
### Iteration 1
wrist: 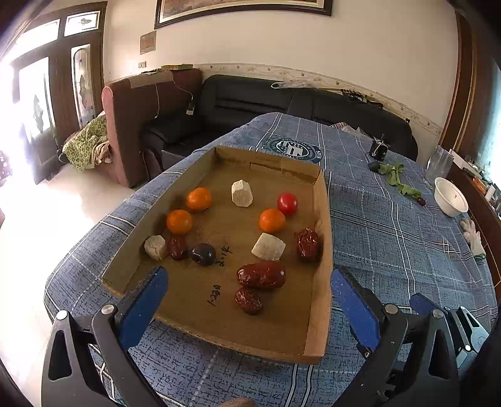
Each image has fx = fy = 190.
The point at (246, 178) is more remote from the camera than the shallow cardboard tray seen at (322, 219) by 9 cm.

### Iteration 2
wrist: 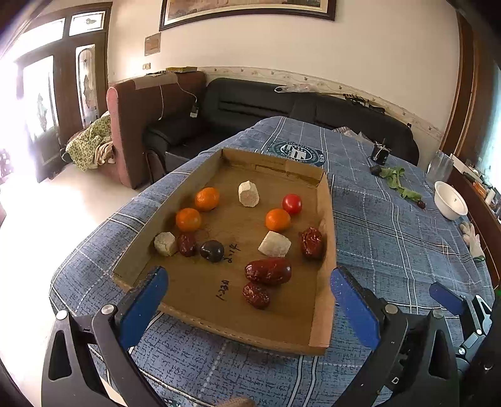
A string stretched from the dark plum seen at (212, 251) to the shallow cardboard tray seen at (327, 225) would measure 15 cm.
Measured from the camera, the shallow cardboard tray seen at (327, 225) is 24 cm away.
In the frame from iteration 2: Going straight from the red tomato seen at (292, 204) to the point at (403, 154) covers 137 cm.
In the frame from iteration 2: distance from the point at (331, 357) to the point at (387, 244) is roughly 21 cm
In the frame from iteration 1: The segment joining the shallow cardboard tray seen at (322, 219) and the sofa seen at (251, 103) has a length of 138 cm.
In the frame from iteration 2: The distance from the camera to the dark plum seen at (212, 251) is 20 cm.
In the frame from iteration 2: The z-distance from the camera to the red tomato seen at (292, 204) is 27 cm.
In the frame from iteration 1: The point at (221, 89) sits 137 cm from the camera.
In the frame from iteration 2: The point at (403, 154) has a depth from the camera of 103 cm.
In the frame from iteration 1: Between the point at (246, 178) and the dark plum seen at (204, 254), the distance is 17 cm.
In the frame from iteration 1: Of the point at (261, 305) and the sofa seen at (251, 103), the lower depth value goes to the point at (261, 305).
